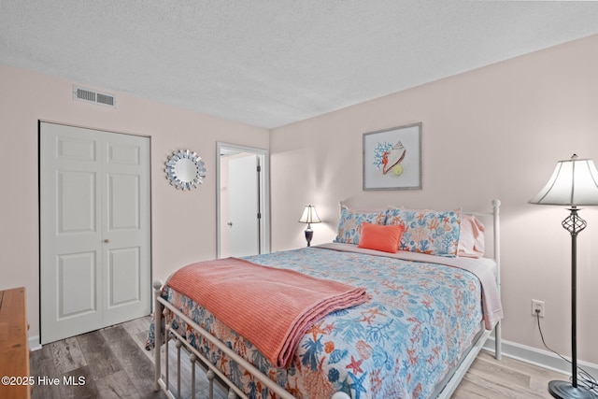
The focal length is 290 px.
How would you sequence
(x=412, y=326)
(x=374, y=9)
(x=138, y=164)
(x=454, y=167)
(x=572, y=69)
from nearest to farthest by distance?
(x=412, y=326)
(x=374, y=9)
(x=572, y=69)
(x=454, y=167)
(x=138, y=164)

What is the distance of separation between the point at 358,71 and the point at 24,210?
3.10 m

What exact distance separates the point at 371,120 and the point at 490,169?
4.30 feet

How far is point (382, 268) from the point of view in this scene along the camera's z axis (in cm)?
196

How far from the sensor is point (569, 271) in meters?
2.12

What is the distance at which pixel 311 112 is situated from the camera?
12.2ft

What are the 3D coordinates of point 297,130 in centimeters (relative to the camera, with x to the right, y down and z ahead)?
(-2, -97, 411)

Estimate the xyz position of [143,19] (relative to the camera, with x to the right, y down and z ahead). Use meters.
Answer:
(-0.98, -1.13, 1.83)

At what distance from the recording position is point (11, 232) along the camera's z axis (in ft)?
7.93

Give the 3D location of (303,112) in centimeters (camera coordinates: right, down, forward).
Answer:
(5, -110, 371)

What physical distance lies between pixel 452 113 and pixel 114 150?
332 centimetres

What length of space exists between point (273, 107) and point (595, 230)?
309 cm

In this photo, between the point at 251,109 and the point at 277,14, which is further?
the point at 251,109

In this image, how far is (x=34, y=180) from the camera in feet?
8.29

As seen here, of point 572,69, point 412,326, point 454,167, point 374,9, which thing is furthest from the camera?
point 454,167

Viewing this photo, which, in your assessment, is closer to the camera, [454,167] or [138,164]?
[454,167]

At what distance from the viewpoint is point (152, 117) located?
3270 mm

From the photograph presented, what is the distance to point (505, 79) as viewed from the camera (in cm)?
239

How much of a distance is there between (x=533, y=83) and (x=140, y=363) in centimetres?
373

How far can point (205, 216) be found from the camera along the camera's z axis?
3.72 meters

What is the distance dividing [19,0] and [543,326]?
4.10 meters

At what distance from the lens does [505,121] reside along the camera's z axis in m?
2.39

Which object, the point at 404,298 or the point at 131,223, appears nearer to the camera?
the point at 404,298
